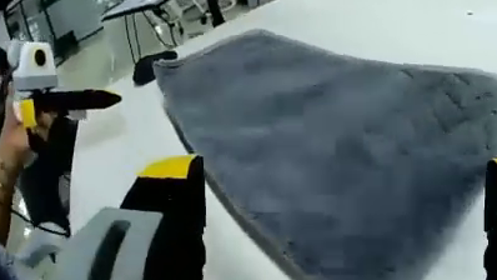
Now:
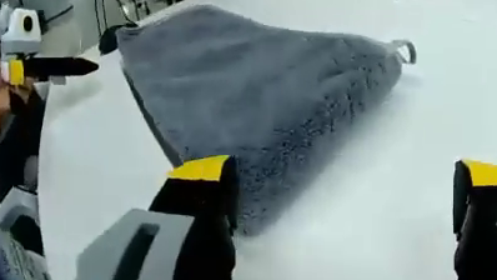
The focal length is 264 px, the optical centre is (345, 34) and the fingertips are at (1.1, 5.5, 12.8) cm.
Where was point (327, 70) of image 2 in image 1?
[450, 115]
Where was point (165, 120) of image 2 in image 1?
[231, 182]
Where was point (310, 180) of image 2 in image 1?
[441, 244]
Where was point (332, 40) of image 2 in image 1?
[442, 76]
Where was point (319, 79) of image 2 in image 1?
[442, 127]
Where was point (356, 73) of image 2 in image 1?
[488, 118]
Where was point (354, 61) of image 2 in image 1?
[480, 103]
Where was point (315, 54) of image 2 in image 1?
[424, 94]
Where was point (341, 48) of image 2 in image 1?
[457, 86]
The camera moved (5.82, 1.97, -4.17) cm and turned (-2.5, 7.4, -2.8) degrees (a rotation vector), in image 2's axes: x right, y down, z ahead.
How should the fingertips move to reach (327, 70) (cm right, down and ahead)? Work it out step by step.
Match in image 1: (450, 115)
Lens distortion: significant, but it mostly cancels in the depth
With the camera's turn undone = (450, 115) rotated by (2.5, -7.4, 2.8) degrees = (408, 104)
Parallax in x = 408 - 327 = 81 px
Pixels from centre = 408 - 345 = 63 px
Depth = (focal length * move right - pixels from centre * move ahead) / parallax = (264 * 5.82 - 63 * (-4.17)) / 81 = (1536.48 - (-262.71)) / 81 = 1799.19 / 81 = 22.2 cm
Right of the camera = (x - centre x) * depth / focal length = (327 - 345) * 22.2 / 264 = -1.5 cm
Down from the camera = (y - centre y) * depth / focal length = (70 - 34) * 22.2 / 264 = 3.0 cm
From the fingertips = (right, down, depth) - fingertips = (-1.5, 3.0, 22.2) - (1.1, 5.5, 12.8) = (-2.6, -2.5, 9.4) cm
Between the fingers? no
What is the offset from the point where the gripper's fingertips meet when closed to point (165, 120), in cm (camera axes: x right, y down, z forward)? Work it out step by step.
Match in image 1: (231, 182)
Lens distortion: too large to triangulate
Estimated depth ~ 16.8 cm
Right of the camera ~ -14.5 cm
Down from the camera ~ 6.9 cm
From the fingertips = (right, down, depth) - fingertips = (-14.5, 6.9, 16.8) - (1.1, 5.5, 12.8) = (-15.6, 1.4, 4.0) cm
Between the fingers? no
